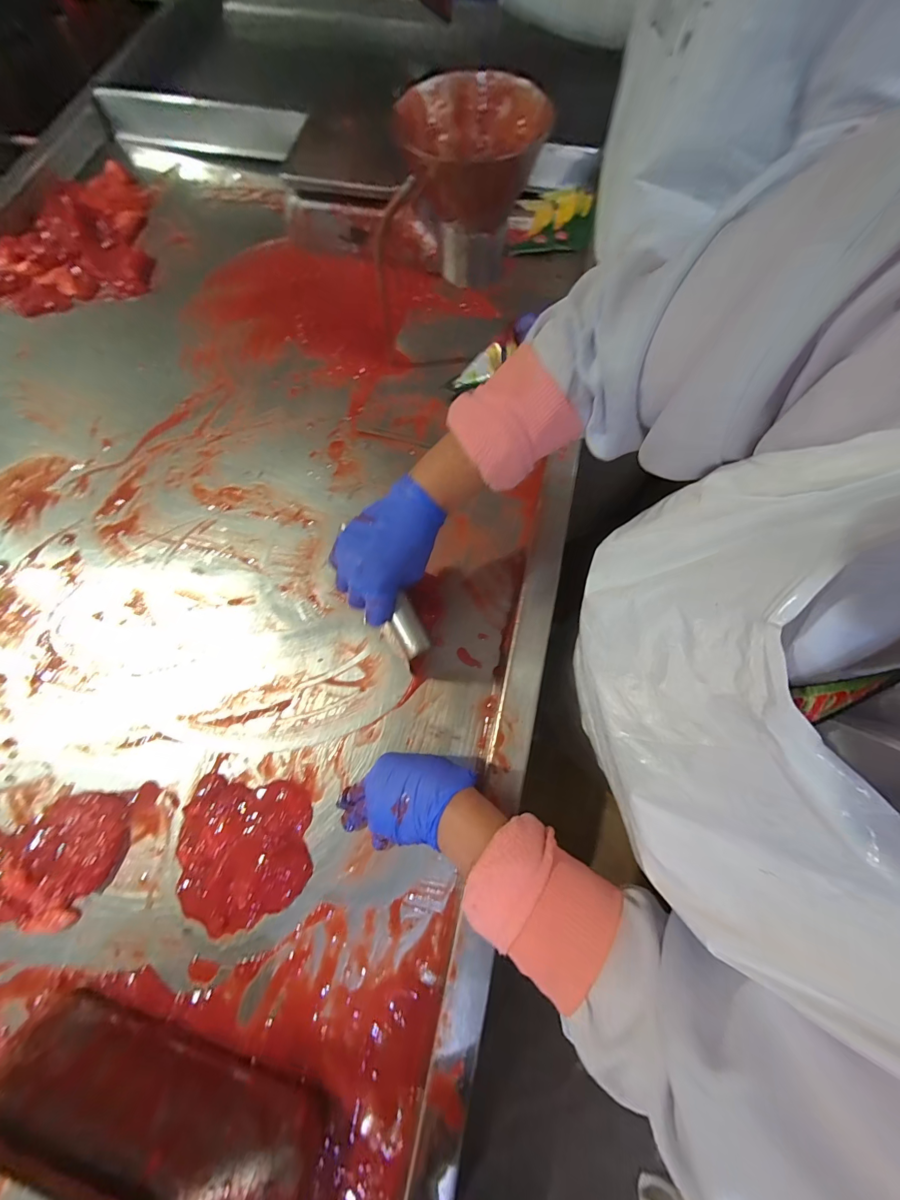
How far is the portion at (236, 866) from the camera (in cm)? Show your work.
Edges: (216, 773), (216, 938)
Real size ≈ 17.4 cm
Size in pixels = 938 - 773 = 165 px
Focal length ≈ 380 px
Depth = focal length · real size / size in pixels = 380 · 17.4 / 165 = 40.1 cm
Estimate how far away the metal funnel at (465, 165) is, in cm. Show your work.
Edges: (473, 70), (473, 287)
Real size ≈ 22.6 cm
Size in pixels = 287 - 70 = 217 px
Depth = focal length · real size / size in pixels = 380 · 22.6 / 217 = 39.6 cm
